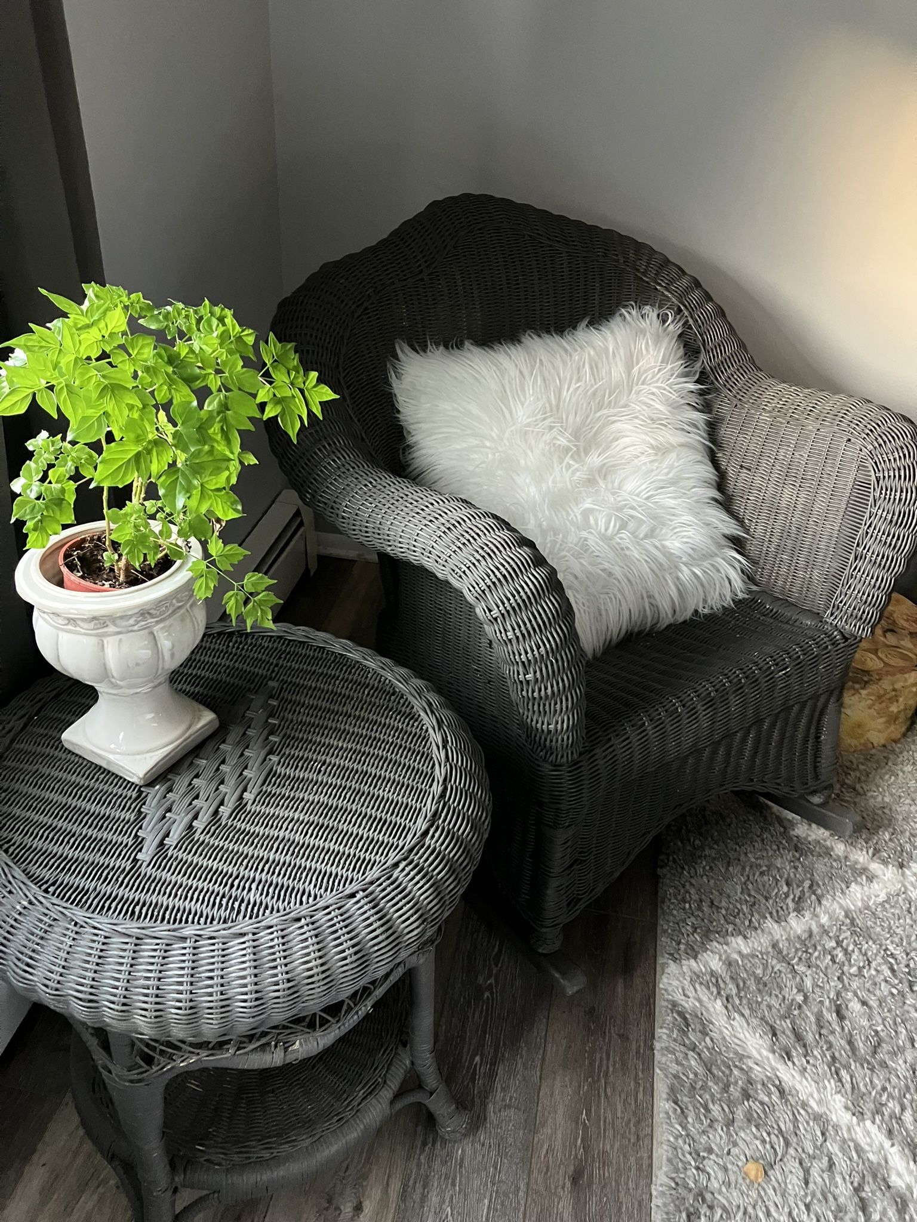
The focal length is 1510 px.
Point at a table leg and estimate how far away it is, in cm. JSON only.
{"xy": [428, 1057], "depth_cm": 177.4}
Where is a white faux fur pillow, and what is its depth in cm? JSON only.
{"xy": [584, 465], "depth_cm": 212.6}
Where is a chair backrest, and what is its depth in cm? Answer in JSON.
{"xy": [474, 298], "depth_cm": 222.5}
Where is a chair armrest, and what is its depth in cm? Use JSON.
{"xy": [474, 572], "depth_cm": 178.2}
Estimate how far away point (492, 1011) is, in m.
2.000
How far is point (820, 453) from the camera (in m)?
2.164
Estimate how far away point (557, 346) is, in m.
2.204
